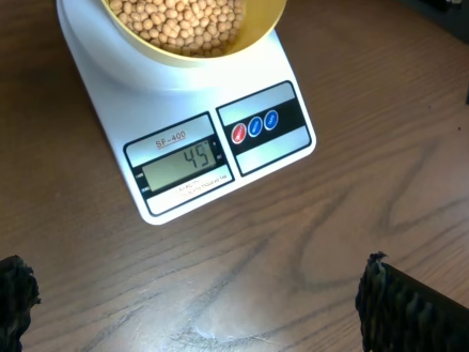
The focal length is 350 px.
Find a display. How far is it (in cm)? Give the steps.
Location: (186, 163)
Edges: (146, 179), (211, 152)
Apparent size = √((211 - 146)² + (179 - 152)²) = 70 px
Actual size ≈ 5.1 cm
Distance = focal length × actual size / apparent size = 350 × 5.1 / 70 = 25.5 cm
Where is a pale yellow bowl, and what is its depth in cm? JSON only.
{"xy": [262, 8], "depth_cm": 22.8}
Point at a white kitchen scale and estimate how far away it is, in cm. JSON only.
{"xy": [207, 125], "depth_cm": 25.4}
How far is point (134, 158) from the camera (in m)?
0.240
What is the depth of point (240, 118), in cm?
26.2
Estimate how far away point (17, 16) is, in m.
0.252
